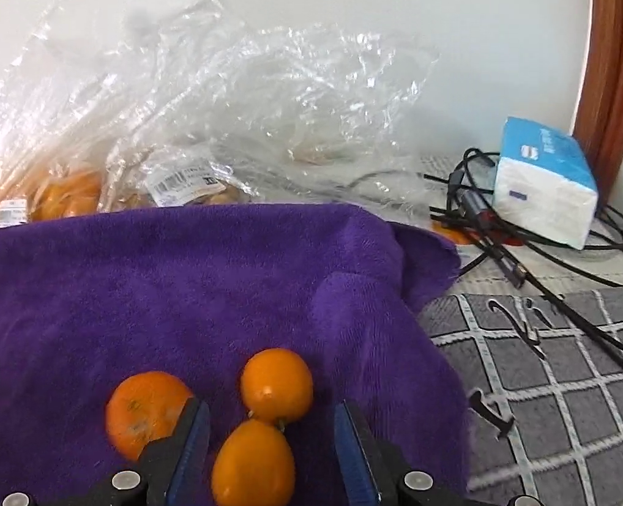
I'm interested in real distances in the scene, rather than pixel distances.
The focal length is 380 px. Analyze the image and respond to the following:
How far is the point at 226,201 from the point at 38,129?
0.22m

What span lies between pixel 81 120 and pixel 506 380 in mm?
384

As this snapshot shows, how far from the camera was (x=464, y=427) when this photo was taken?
14.7 centimetres

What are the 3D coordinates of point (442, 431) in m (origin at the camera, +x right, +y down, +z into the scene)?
(0.056, 0.071, 0.136)

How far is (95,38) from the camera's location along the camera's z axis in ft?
0.86

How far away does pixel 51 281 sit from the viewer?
225 mm

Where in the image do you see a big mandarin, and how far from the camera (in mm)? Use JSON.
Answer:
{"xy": [144, 413], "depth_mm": 127}

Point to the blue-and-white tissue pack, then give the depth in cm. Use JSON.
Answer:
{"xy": [546, 177], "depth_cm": 24.8}

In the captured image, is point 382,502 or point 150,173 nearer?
point 382,502

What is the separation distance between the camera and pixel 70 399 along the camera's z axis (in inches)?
6.21

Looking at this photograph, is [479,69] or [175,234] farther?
[479,69]

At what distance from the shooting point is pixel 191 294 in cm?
21.5

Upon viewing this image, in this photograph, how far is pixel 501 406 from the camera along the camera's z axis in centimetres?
15.7

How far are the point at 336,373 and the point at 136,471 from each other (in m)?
0.11

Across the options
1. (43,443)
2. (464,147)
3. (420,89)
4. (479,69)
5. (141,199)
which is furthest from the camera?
(464,147)

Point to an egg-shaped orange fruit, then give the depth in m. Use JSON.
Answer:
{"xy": [254, 468], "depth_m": 0.116}

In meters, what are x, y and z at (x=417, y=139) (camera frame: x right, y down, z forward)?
(0.114, -0.124, 0.384)

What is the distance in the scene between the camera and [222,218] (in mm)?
228

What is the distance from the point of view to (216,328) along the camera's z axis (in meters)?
0.20

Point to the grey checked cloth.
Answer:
[601,416]

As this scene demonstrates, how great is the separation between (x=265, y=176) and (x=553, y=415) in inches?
9.40
